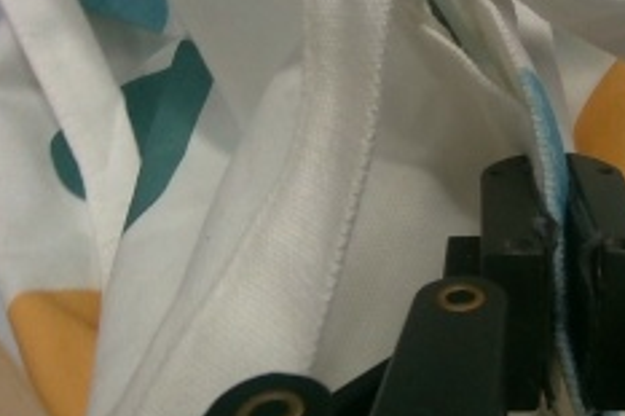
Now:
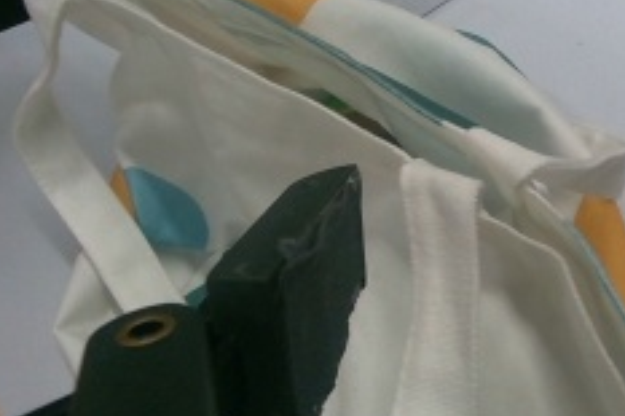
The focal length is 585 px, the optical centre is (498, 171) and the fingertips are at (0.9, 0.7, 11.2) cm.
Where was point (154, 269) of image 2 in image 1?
[83, 38]
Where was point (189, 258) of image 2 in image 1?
[129, 35]
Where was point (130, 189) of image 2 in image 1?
out of view
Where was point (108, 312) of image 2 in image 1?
[24, 82]
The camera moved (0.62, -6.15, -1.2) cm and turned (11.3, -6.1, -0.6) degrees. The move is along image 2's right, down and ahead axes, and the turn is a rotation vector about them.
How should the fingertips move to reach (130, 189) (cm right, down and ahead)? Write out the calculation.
In image 1: out of view, so can't triangulate
Depth by eye ≈ 28.2 cm
Right of the camera ≈ -17.9 cm
Down from the camera ≈ 0.9 cm
Offset = (right, down, depth) - fingertips = (-17.9, 0.9, 28.2) - (0.9, 0.7, 11.2) = (-18.8, 0.2, 17.0) cm
Between the fingers? no
